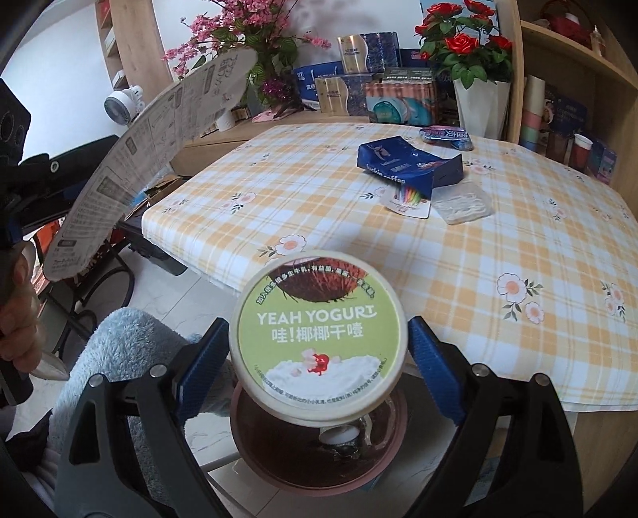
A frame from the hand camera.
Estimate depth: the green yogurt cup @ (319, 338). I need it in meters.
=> around 0.098m
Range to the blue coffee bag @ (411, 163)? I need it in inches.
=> around 14.7in
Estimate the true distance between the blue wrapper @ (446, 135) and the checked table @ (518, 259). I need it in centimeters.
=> around 36.0cm
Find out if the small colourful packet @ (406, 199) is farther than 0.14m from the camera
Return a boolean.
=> true
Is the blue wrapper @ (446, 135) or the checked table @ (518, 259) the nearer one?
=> the checked table
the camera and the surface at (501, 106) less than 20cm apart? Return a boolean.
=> false
